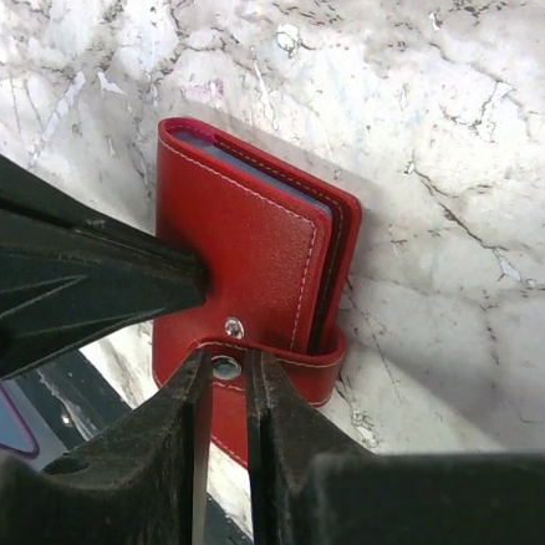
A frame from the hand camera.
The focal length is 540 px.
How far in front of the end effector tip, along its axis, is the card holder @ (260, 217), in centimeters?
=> Estimated 2.9 centimeters.
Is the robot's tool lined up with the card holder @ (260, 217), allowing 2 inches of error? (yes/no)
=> Yes.
